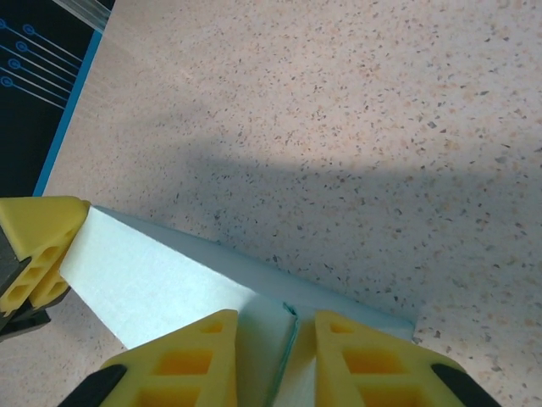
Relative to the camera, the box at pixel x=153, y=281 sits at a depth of 12.6 cm.
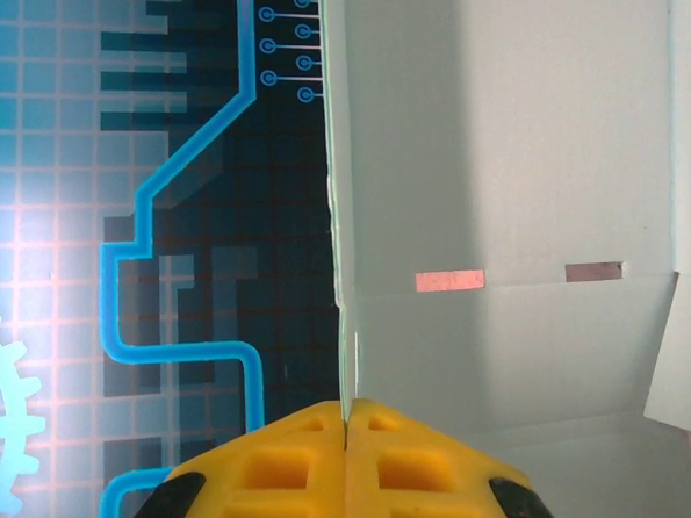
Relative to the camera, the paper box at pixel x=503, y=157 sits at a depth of 13.4 cm.
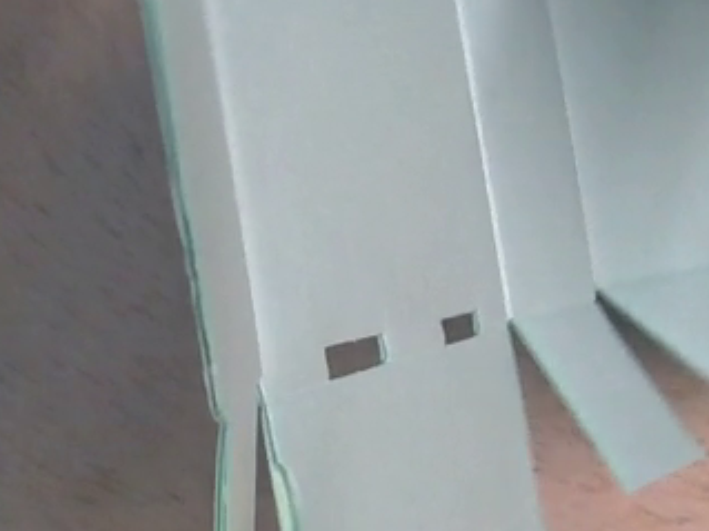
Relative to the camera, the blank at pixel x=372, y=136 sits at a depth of 15.7 cm.
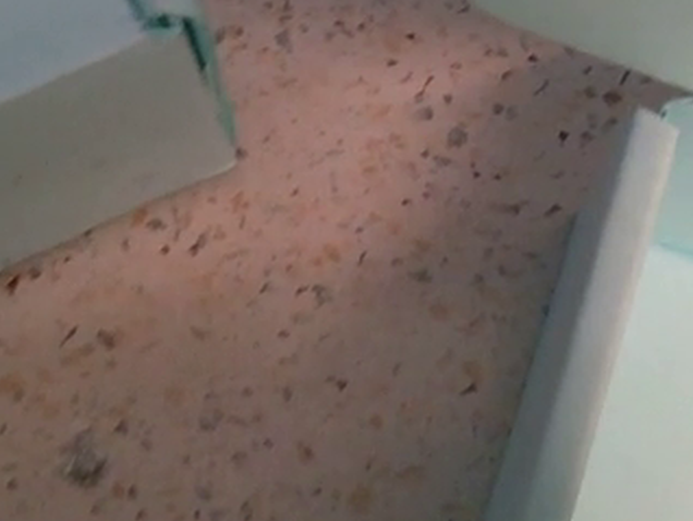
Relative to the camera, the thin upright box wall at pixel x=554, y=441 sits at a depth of 10.0 cm.
